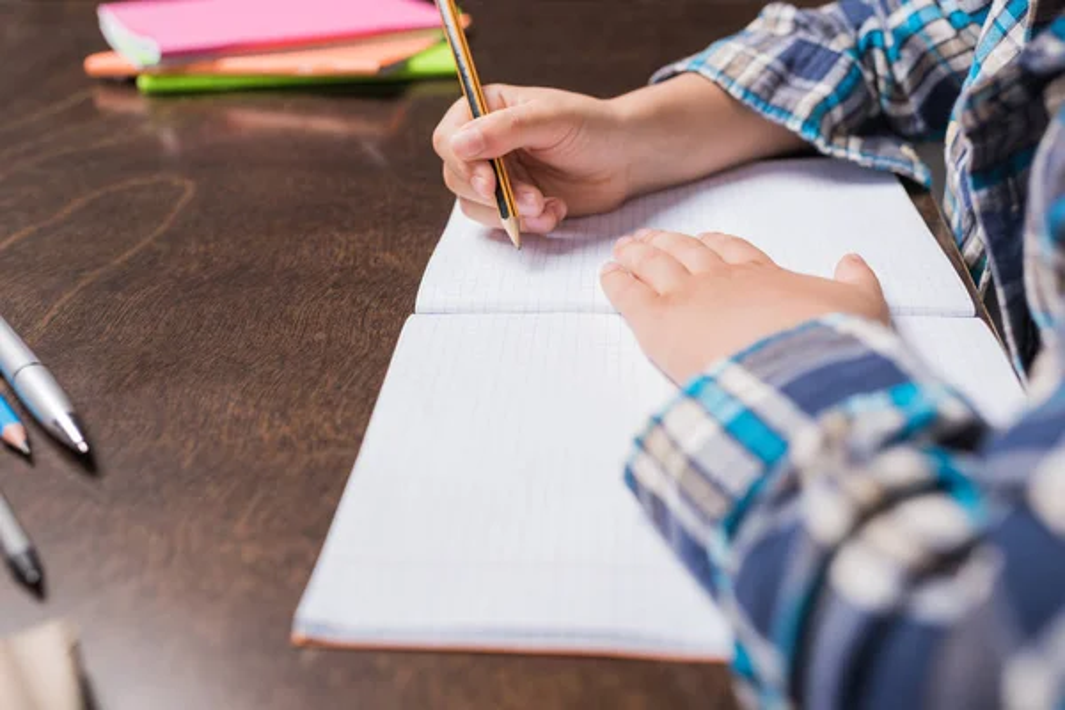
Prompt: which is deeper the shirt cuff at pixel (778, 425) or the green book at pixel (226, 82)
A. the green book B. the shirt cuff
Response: A.

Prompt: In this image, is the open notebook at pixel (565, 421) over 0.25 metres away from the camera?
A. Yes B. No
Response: A.

